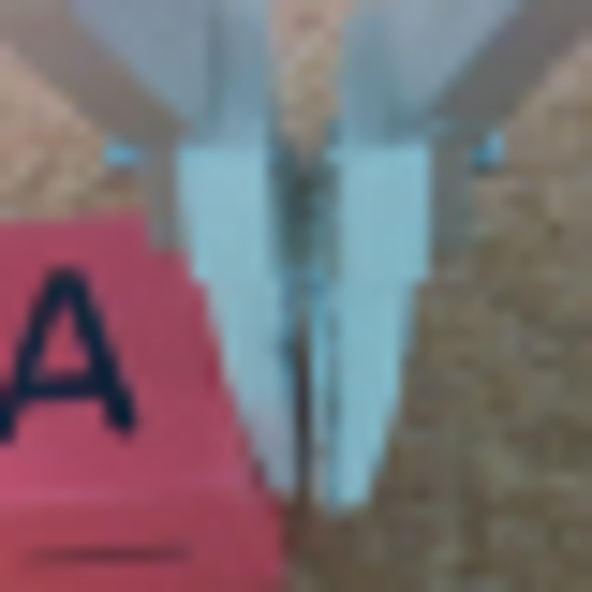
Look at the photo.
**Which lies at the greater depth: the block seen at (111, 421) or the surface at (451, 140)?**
The block seen at (111, 421).

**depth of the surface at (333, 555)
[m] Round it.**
0.20 m.

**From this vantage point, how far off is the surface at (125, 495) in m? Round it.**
0.23 m.

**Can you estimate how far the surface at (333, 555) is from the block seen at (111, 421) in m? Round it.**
0.06 m.

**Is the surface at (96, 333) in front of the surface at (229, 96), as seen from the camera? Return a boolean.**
False

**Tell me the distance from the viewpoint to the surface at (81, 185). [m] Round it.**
0.22 m.

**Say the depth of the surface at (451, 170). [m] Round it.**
0.21 m.

